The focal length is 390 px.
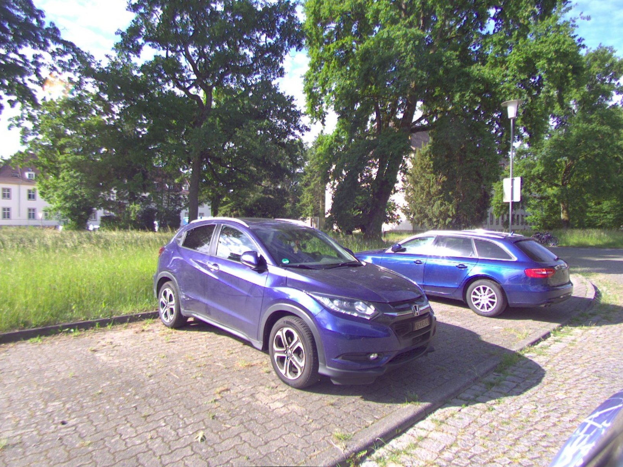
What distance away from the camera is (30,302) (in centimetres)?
524

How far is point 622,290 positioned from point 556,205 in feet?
163

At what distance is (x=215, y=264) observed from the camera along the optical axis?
459 centimetres

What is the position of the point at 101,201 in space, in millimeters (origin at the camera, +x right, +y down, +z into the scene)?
(-22855, -3320, 40622)

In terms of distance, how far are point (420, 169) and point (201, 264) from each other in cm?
4195

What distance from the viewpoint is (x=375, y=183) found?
28.7 metres

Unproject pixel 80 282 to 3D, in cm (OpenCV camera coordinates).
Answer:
(-401, 81, 645)

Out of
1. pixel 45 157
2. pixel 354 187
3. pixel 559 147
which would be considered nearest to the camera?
pixel 354 187

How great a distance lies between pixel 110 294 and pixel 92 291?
0.27 meters

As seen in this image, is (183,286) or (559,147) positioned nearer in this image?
(183,286)

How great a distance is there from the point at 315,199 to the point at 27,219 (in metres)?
59.7

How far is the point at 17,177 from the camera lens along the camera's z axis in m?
75.4

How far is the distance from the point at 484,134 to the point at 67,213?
43.9 m

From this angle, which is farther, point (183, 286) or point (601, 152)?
point (601, 152)

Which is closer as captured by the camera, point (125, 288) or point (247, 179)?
point (125, 288)

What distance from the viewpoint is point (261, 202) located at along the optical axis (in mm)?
29805

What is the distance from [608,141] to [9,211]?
98.8m

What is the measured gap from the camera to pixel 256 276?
4.11 metres

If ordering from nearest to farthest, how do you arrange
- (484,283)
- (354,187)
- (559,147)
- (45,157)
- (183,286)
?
(183,286) → (484,283) → (354,187) → (45,157) → (559,147)

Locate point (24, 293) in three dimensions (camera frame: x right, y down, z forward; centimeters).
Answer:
(-417, 84, 536)

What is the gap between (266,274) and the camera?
4.04 m

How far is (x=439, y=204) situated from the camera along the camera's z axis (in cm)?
4166

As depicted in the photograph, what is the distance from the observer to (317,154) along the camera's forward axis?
3238 centimetres
